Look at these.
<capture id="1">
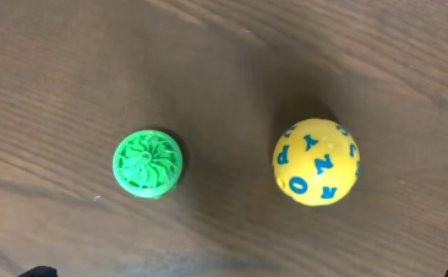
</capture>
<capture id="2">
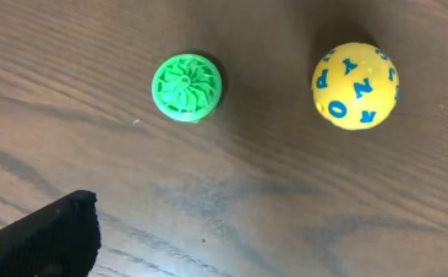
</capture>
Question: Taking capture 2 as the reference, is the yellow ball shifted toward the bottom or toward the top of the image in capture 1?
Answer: toward the bottom

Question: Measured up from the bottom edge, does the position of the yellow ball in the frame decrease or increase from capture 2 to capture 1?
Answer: decrease

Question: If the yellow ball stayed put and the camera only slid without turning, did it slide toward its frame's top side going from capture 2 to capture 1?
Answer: yes

